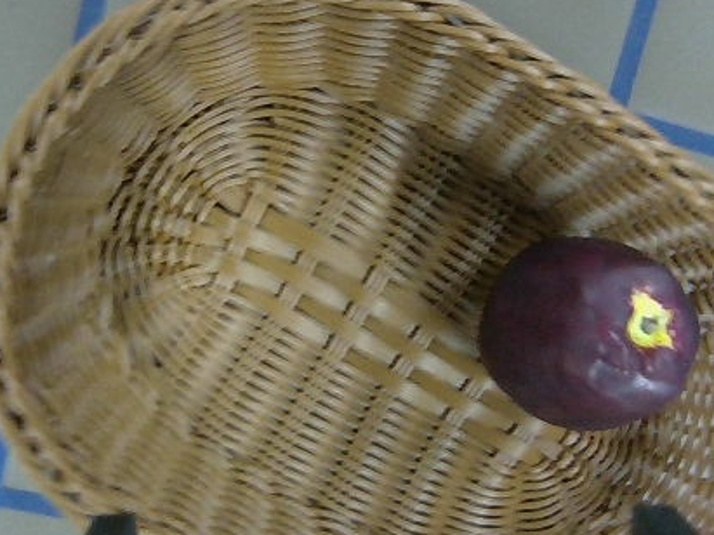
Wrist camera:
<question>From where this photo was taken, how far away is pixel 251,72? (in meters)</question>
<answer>about 0.322 m</answer>
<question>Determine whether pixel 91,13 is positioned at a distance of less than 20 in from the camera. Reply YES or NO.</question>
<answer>YES</answer>
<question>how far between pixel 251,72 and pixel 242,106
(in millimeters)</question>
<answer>about 18 mm</answer>
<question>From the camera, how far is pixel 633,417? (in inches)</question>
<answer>about 12.7 in</answer>
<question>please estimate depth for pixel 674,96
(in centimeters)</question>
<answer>about 37.6 cm</answer>
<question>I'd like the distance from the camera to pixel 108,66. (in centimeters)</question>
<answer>about 26.9 cm</answer>
